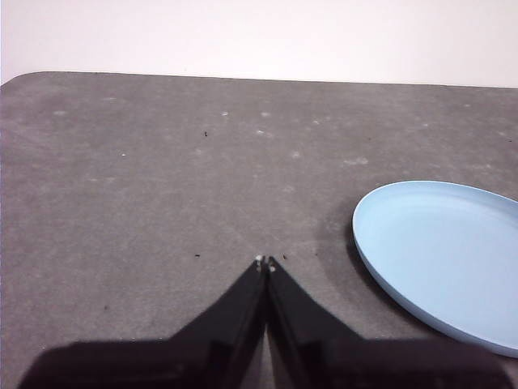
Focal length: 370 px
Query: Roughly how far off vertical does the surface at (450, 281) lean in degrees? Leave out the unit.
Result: 89
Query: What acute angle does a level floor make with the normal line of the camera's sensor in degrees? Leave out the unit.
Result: 33
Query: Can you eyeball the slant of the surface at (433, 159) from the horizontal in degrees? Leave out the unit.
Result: 0
